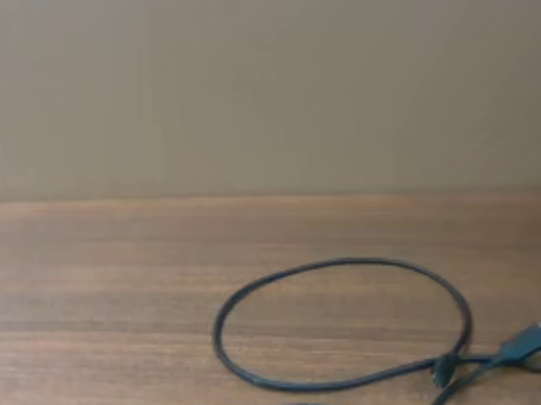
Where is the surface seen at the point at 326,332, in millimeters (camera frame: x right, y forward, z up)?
(37, 431, -87)

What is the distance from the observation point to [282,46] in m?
0.590

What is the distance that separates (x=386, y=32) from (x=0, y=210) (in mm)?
434

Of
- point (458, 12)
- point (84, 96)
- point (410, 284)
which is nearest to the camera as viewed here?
point (410, 284)

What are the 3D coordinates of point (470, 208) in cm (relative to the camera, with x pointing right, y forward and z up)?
(18.0, 58.2, -0.5)

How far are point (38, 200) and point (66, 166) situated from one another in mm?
55

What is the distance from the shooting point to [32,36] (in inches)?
24.60

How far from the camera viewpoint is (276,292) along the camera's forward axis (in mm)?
486

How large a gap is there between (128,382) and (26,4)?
389mm

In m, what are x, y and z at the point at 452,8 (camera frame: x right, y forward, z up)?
(0.155, 0.552, 0.165)

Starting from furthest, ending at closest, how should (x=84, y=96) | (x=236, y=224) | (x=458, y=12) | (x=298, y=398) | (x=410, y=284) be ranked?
(x=84, y=96)
(x=236, y=224)
(x=458, y=12)
(x=410, y=284)
(x=298, y=398)

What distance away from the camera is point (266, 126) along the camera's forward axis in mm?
625

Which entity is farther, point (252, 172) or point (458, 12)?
point (252, 172)

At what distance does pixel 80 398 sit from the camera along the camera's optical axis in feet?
1.298

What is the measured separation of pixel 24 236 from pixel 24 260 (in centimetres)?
5.6

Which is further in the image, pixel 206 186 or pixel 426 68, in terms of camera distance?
pixel 206 186

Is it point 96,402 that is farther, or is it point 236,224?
point 236,224

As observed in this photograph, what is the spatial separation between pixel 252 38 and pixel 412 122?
0.544ft

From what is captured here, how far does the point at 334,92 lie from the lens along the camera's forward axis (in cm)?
60.0

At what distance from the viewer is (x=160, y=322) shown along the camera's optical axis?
1.522 feet

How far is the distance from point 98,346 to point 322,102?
11.88 inches

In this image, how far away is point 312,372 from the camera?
0.395 metres

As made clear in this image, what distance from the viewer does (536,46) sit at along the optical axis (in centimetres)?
55.4
